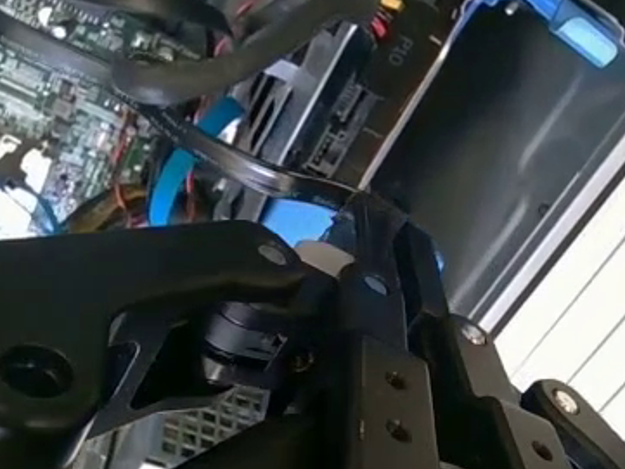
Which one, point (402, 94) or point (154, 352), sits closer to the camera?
point (154, 352)

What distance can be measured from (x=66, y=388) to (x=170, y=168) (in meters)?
0.14

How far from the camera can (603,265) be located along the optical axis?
38.8 centimetres

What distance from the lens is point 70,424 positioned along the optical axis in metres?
0.07

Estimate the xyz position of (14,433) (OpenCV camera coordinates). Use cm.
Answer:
(-2.9, 1.9, 6.6)

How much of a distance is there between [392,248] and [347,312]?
36 mm

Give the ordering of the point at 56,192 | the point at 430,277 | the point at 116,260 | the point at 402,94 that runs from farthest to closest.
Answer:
the point at 56,192 → the point at 402,94 → the point at 430,277 → the point at 116,260

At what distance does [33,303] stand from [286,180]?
0.264 feet

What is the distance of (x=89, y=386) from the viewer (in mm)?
74

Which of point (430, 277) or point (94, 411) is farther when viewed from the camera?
point (430, 277)

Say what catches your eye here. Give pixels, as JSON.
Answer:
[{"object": "wire", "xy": [151, 83]}]

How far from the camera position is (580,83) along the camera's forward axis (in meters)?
0.20

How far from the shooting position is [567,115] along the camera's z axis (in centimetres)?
19.5

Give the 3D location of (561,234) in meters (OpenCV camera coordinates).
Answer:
(0.066, 0.000, 0.179)

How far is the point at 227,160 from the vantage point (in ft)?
0.50

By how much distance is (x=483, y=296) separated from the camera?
0.19m

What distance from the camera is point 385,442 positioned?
0.08m

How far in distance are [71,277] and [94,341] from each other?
1.2 centimetres
